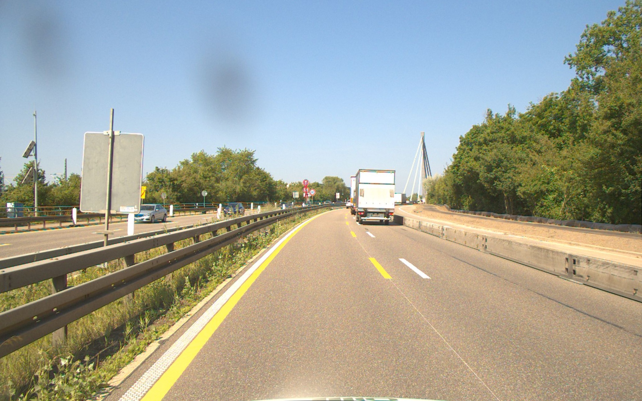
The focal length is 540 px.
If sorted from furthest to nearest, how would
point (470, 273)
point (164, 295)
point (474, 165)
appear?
point (474, 165) > point (470, 273) > point (164, 295)

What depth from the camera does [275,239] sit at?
20.2 metres

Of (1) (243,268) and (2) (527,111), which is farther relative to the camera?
(2) (527,111)

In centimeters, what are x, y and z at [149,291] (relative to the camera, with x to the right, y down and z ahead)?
(-271, 138, 830)

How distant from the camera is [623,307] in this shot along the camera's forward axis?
25.8ft

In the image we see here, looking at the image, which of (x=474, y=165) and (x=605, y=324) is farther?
(x=474, y=165)

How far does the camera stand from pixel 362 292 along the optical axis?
8892 millimetres

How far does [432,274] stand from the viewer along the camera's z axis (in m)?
11.3

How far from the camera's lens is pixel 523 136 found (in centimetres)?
4994

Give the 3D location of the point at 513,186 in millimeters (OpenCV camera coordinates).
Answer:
(15571, -817, 44914)

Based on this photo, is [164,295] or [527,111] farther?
[527,111]

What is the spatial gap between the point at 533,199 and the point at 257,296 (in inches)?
1441

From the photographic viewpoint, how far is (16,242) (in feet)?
79.0

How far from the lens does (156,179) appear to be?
7574 cm

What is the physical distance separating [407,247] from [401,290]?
8722 mm

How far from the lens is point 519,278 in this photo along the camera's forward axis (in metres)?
10.9

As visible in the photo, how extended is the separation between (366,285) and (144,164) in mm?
5296

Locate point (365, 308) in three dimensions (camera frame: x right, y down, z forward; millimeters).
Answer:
(552, 1498, 7600)

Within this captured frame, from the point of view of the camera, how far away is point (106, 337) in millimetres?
5682

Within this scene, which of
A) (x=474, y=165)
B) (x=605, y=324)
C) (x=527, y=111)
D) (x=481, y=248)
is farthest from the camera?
(x=527, y=111)

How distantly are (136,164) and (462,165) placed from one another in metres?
46.8

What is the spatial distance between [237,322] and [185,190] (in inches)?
2872

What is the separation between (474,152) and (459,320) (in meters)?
48.7
